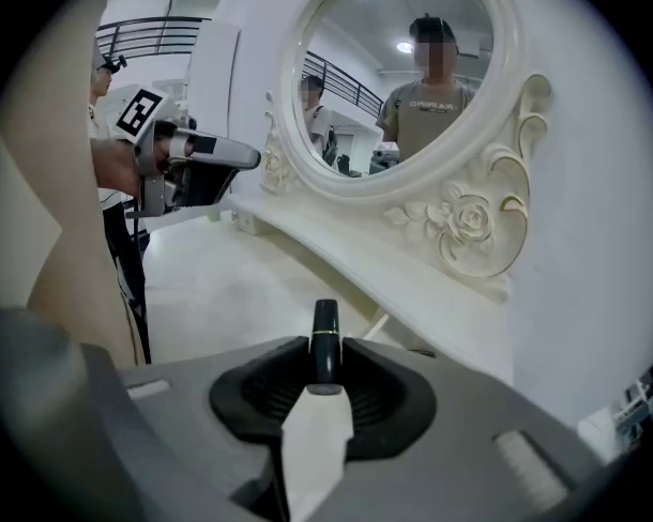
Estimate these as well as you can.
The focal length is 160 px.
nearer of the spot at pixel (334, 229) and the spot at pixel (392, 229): the spot at pixel (392, 229)
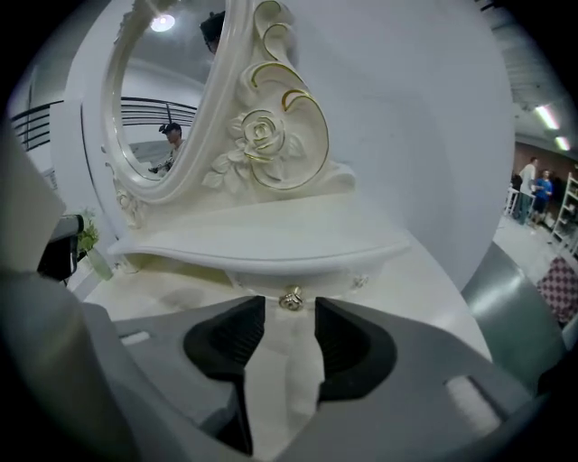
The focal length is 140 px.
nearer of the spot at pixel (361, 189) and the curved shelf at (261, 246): the curved shelf at (261, 246)
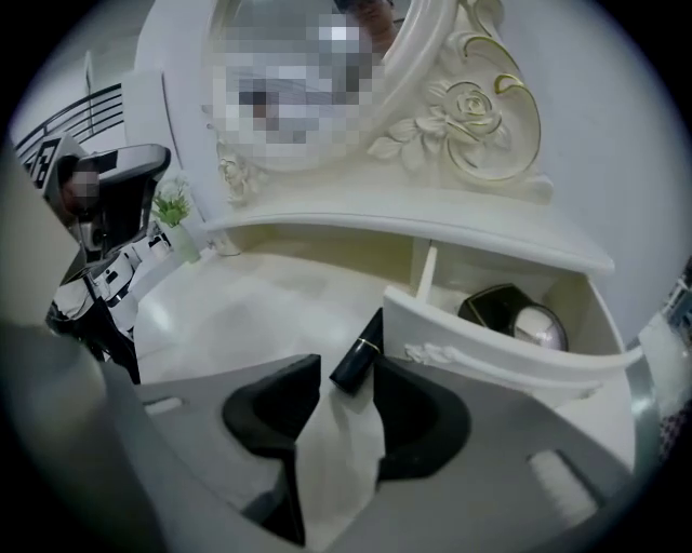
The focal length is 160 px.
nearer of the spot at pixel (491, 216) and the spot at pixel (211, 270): the spot at pixel (491, 216)
